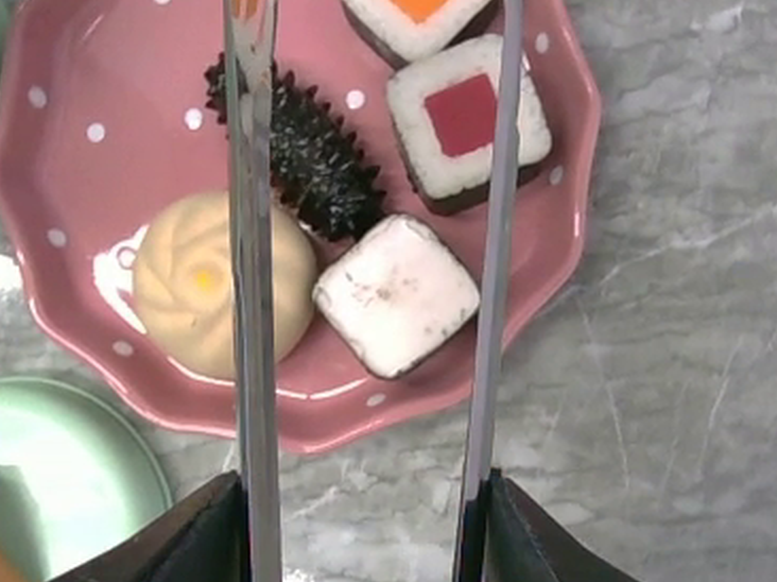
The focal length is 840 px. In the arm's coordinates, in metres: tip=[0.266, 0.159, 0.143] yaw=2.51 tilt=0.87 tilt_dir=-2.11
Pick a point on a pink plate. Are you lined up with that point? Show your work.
Pink plate: at (58, 122)
Going straight down, the gripper lands at: (425, 442)
Gap right in the image ~ -0.123 m
Gap up in the image ~ 0.109 m
Image right, in the arm's axes = (cos(yaw), sin(yaw)) = (cos(2.51), sin(2.51)) = (-0.807, 0.590)
Image up, in the arm's axes = (-sin(yaw), cos(yaw)) = (-0.590, -0.807)
Move = gap right * image right + gap up * image up = -0.123 * (-0.807, 0.590) + 0.109 * (-0.590, -0.807) = (0.035, -0.161) m
New position = tip + move = (0.266, 0.159) + (0.035, -0.161) = (0.301, -0.002) m
Length of the move = sqrt(0.035**2 + (-0.161)**2) = 0.165 m
Lined up (within 0.02 m)? 0.165 >= 0.02, so no
